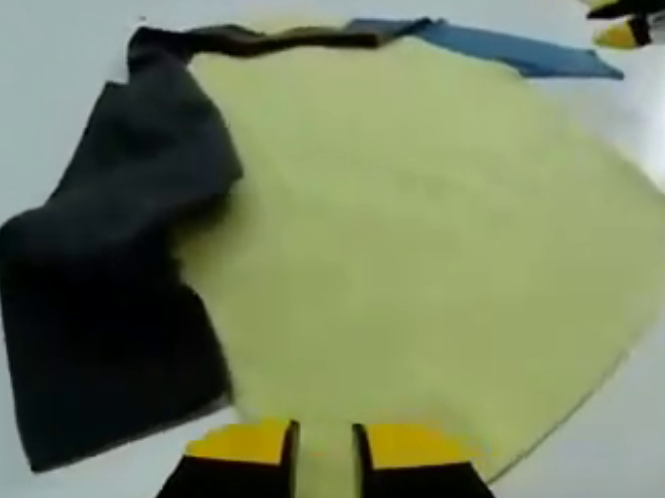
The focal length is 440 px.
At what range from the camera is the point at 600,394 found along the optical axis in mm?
171

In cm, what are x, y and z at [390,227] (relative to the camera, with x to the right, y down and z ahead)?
(3.0, -1.1, 22.4)

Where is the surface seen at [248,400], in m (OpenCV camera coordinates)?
(-0.031, 0.056, 0.153)

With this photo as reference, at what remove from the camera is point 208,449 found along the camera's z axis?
9.1cm

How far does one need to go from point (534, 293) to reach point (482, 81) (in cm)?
24.9

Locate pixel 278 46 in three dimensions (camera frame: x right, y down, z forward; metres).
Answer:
(-0.047, -0.176, 0.351)

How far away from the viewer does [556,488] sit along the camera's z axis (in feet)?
0.459

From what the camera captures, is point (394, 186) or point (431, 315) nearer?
point (431, 315)

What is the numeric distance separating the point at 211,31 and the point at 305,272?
0.822 ft

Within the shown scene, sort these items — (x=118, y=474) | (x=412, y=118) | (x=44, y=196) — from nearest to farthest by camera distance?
(x=118, y=474) < (x=44, y=196) < (x=412, y=118)

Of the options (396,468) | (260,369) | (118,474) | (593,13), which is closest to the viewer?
(396,468)

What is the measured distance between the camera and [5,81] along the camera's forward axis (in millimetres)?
282

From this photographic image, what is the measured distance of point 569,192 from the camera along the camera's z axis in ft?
0.895

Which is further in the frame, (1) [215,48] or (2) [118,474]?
(1) [215,48]

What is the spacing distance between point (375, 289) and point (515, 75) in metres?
0.326

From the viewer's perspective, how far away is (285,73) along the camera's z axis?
0.321 meters

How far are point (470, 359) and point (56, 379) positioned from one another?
17.0cm

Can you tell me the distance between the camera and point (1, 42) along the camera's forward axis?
0.338 meters

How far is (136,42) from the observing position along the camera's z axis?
307 millimetres

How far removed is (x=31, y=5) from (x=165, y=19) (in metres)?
0.259

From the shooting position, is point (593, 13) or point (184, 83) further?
point (593, 13)

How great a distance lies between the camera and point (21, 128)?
0.789ft
